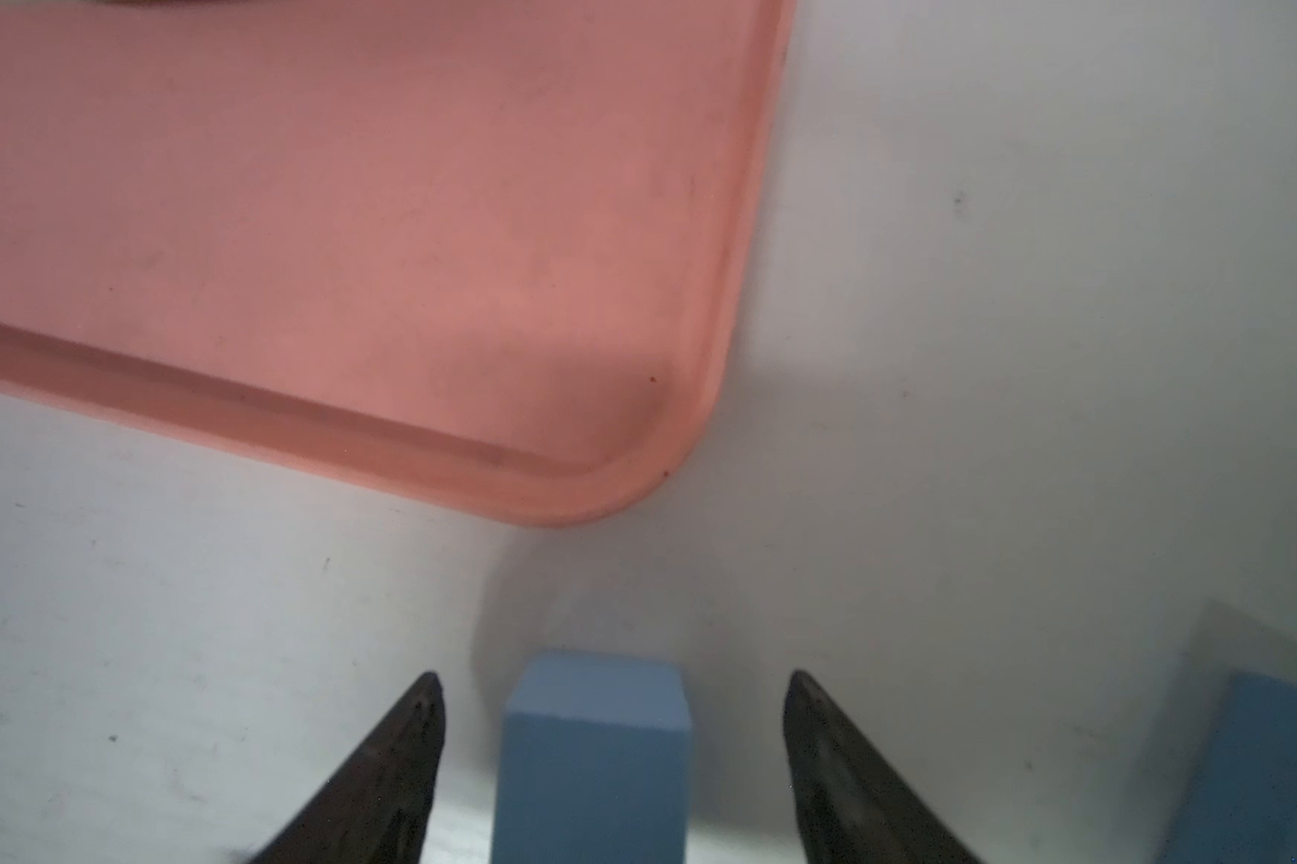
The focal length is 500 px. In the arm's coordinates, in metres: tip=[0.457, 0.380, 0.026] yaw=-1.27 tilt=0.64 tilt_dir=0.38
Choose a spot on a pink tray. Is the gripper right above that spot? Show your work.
Pink tray: at (368, 242)
Spot straight below the gripper: (617, 697)
Error right in the image ≈ -0.059 m
Error up in the image ≈ 0.090 m
Image right, in the arm's axes = (cos(yaw), sin(yaw)) = (cos(-1.27), sin(-1.27)) = (0.296, -0.955)
Image up, in the arm's axes = (-sin(yaw), cos(yaw)) = (0.955, 0.296)
Move = error right × image right + error up × image up = -0.059 × (0.296, -0.955) + 0.090 × (0.955, 0.296) = (0.068, 0.083) m
Goal = tip + move = (0.457, 0.380) + (0.068, 0.083) = (0.525, 0.463) m
Length of the move = √(0.068² + 0.083²) = 0.107 m
Lined up (within 0.02 m)? 0.107 ≥ 0.02, so no
